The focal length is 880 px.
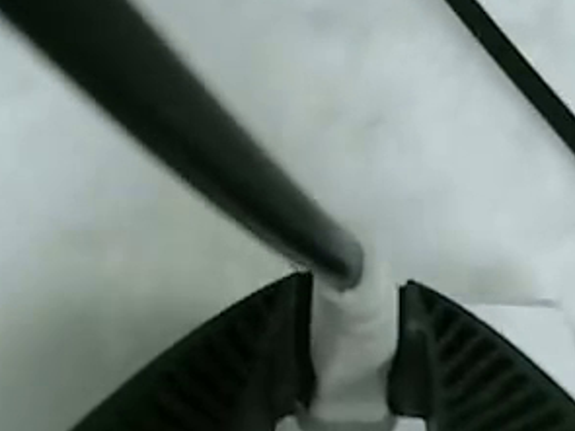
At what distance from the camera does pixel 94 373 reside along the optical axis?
166 mm

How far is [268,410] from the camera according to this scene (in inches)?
4.58

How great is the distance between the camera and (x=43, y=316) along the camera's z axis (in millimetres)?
170

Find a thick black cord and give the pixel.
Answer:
(143, 102)

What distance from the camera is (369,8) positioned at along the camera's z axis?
0.615ft

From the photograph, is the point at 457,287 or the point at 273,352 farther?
the point at 457,287

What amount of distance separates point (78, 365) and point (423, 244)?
2.67 inches

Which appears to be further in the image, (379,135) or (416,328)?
(379,135)

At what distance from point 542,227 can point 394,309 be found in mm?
57

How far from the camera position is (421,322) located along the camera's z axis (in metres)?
0.12

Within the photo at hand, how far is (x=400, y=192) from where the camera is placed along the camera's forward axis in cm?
17.5

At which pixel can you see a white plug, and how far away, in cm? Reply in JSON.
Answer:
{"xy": [347, 352], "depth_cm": 12.6}

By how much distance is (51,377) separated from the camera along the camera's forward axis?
0.17 m

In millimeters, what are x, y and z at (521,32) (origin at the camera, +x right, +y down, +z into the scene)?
(50, -40, 184)

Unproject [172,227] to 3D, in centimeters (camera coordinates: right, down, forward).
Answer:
(-2.2, 0.2, 17.4)

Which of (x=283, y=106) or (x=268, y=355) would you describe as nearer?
(x=268, y=355)

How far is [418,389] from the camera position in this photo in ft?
0.40

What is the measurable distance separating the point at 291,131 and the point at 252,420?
0.08m

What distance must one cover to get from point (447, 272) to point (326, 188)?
1.15 inches
